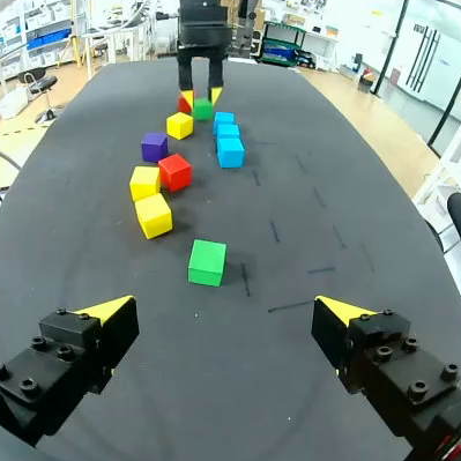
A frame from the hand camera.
If the gripper drifted off the yellow cube at (153, 210) and ended up over the blue cube at (230, 147), which way did it drift, right or left?

Right

Suppose the blue cube at (230, 147) is to be moved into the yellow cube at (153, 210)'s column of the photo. Is the needed shift toward the left?

Yes

With one ping from a sonar on the camera, would it pick up the echo off the blue cube at (230, 147) after the one off the green cube at (207, 254)?

Yes

